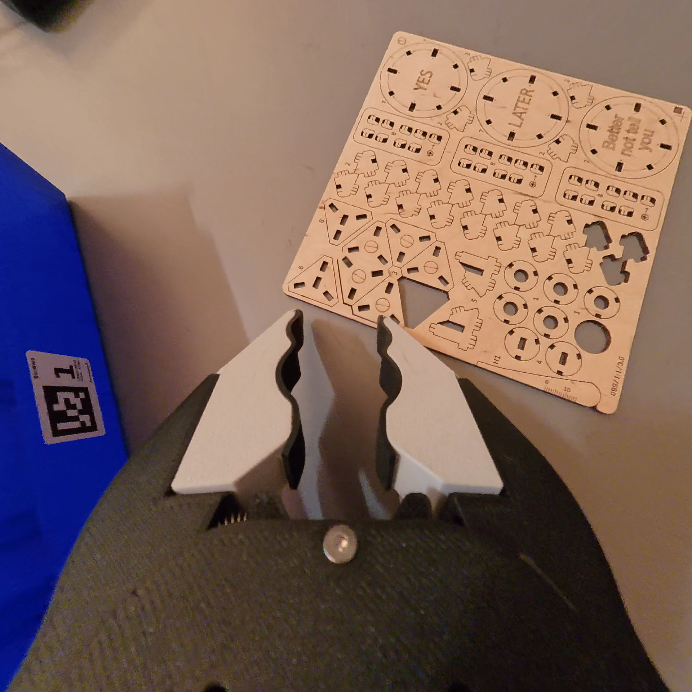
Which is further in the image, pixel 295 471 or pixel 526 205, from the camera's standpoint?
pixel 526 205

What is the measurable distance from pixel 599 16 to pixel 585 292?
0.609 ft

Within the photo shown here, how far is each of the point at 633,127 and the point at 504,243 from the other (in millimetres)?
105

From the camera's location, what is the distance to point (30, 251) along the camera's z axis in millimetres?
138

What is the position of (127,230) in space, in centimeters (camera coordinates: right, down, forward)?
(-13.3, -7.0, 17.6)

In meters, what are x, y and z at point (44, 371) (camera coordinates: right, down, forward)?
(-0.129, 0.011, 0.124)

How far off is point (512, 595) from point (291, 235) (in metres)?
0.173

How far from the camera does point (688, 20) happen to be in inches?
7.10

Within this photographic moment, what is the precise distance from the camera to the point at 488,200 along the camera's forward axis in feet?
0.545

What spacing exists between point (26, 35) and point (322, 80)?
0.702 ft

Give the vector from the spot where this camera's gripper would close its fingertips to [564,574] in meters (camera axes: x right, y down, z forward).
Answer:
(0.038, 0.054, -0.103)

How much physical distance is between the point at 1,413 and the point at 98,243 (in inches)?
4.59

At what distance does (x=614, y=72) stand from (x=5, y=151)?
342mm

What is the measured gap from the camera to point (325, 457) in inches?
5.89

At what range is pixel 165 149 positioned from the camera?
0.184 m

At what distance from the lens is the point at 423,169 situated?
0.171 m

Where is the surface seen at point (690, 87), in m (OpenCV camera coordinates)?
(0.205, -0.154, 0.173)

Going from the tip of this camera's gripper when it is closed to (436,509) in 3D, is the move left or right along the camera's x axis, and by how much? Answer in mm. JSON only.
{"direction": "right", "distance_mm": 20}

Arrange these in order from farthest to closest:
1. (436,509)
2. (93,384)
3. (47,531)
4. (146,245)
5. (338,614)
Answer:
(146,245), (93,384), (47,531), (436,509), (338,614)

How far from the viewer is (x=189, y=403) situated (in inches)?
3.28

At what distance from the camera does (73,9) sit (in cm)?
20.5

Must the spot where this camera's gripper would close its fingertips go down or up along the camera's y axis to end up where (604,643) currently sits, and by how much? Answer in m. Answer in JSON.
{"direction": "down", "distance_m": 0.058}

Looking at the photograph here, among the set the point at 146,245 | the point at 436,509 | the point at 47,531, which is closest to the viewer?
the point at 436,509

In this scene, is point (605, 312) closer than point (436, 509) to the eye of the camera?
No

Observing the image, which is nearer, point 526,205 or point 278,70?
point 526,205

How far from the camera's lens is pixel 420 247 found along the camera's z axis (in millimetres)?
163

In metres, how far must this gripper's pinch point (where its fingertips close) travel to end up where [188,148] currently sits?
0.152
